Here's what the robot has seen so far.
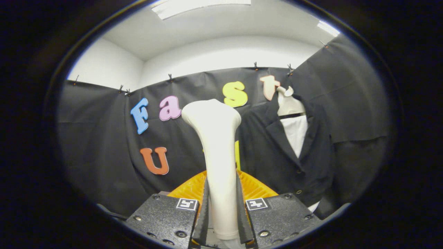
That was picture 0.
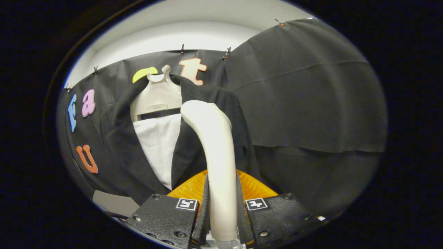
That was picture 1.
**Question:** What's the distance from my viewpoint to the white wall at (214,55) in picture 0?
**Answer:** That's 1013 millimetres.

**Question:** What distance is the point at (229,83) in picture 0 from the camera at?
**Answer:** Roughly 835 millimetres.

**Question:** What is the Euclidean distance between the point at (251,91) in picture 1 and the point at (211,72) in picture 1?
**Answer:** About 400 millimetres, straight-line.

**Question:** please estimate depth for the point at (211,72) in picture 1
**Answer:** Its depth is about 758 millimetres.

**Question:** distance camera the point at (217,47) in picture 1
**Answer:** 728 millimetres or so.

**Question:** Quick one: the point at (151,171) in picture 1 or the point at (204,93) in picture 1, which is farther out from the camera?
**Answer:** That's the point at (204,93) in picture 1.

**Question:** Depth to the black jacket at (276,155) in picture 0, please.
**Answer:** Around 330 millimetres.

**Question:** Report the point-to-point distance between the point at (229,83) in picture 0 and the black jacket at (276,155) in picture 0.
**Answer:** The distance is about 737 millimetres.

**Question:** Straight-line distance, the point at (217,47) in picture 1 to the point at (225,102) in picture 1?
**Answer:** Approximately 870 millimetres.

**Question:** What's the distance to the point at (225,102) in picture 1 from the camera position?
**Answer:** About 256 millimetres.

